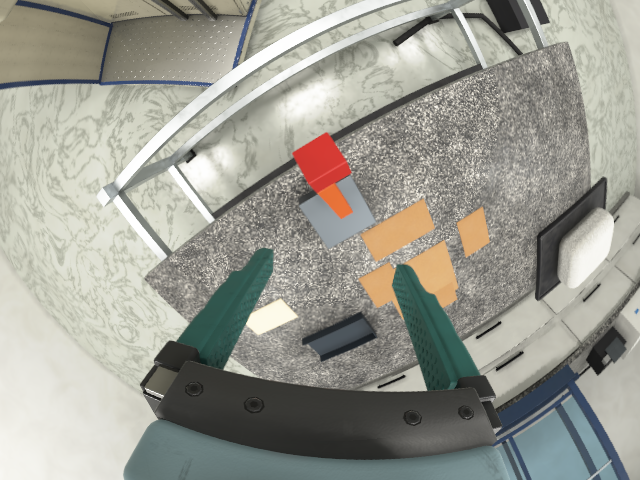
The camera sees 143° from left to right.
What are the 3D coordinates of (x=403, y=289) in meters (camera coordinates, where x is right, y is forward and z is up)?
(0.048, 0.140, -0.028)

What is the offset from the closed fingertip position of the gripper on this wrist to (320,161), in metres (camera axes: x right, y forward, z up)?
(-0.009, 0.171, 0.125)

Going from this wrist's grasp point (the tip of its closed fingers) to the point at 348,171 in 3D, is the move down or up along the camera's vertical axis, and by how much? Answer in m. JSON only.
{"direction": "up", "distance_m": 0.116}

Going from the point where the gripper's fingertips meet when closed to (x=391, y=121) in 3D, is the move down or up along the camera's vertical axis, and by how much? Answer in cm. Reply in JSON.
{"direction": "up", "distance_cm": 28.5}

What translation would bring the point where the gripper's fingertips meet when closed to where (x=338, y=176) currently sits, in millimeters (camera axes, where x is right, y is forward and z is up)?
(17, 188, 108)

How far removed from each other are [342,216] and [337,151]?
204 millimetres

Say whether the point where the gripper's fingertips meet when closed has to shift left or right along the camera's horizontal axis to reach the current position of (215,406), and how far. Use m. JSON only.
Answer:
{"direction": "left", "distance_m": 0.033}

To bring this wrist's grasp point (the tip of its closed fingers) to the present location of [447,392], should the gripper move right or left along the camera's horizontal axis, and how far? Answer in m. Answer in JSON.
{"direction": "right", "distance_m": 0.025}

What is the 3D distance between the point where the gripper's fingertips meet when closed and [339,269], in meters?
0.53

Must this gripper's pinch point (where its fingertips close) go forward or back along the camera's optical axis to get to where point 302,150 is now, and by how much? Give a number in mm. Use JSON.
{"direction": "forward", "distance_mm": 182}

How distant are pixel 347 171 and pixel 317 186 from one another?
48mm

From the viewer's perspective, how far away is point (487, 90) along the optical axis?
482mm

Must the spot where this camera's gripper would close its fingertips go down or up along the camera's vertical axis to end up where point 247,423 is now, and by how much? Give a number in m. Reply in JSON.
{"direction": "down", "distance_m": 0.021}

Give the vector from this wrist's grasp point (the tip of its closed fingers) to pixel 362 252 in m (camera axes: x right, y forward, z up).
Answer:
(0.103, 0.506, -0.015)

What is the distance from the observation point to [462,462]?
0.03 metres

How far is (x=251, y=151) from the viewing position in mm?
1200

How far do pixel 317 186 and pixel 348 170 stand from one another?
50mm

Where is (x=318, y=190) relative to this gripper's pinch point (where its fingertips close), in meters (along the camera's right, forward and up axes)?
(-0.012, 0.201, 0.090)

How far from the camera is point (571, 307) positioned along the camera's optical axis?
143.0 cm

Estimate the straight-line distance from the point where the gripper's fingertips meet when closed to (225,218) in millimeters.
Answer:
499
